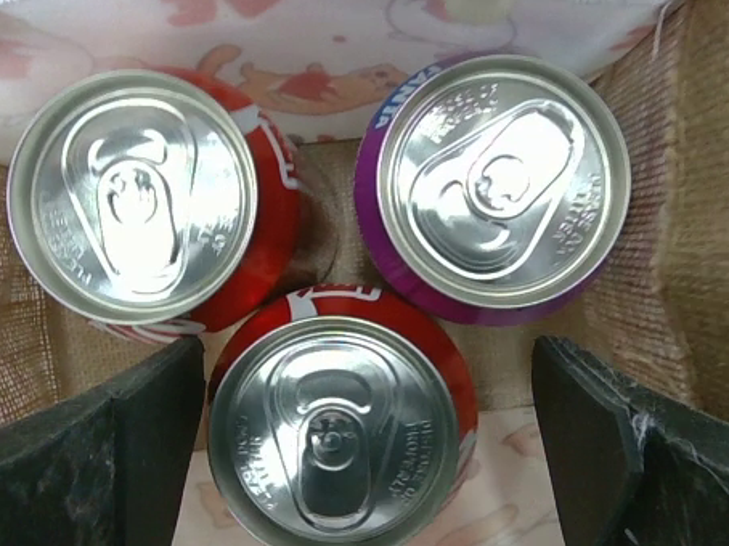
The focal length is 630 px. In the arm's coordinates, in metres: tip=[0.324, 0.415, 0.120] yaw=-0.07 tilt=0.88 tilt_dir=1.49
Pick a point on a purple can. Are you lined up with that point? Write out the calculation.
Purple can: at (500, 187)
Spot straight below the gripper: (369, 347)
Offset right in the picture ≈ 0.028 m
Offset up in the picture ≈ 0.036 m
Picture right, in the arm's axes = (cos(yaw), sin(yaw)) = (cos(-0.07), sin(-0.07)) = (0.998, -0.070)
Picture up, in the arm's axes = (-sin(yaw), cos(yaw)) = (0.070, 0.998)
Move = offset right * picture right + offset up * picture up = 0.028 * (0.998, -0.070) + 0.036 * (0.070, 0.998) = (0.030, 0.034) m
New position = tip + move = (0.324, 0.415) + (0.030, 0.034) = (0.354, 0.449) m
Distance to move = sqrt(0.030^2 + 0.034^2) = 0.045 m
Lined up (within 0.02 m)? 0.045 >= 0.02, so no
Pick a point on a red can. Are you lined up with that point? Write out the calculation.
Red can: at (336, 435)
Spot straight below the gripper: (369, 347)
Offset right in the picture ≈ -0.007 m
Offset up in the picture ≈ -0.017 m
Picture right, in the arm's axes = (cos(yaw), sin(yaw)) = (cos(-0.07), sin(-0.07)) = (0.998, -0.070)
Picture up, in the arm's axes = (-sin(yaw), cos(yaw)) = (0.070, 0.998)
Move = offset right * picture right + offset up * picture up = -0.007 * (0.998, -0.070) + (-0.017) * (0.070, 0.998) = (-0.008, -0.016) m
New position = tip + move = (0.324, 0.415) + (-0.008, -0.016) = (0.316, 0.399) m
Distance to move = sqrt((-0.008)^2 + (-0.016)^2) = 0.018 m
Lined up (within 0.02 m)? 0.018 < 0.02, so yes
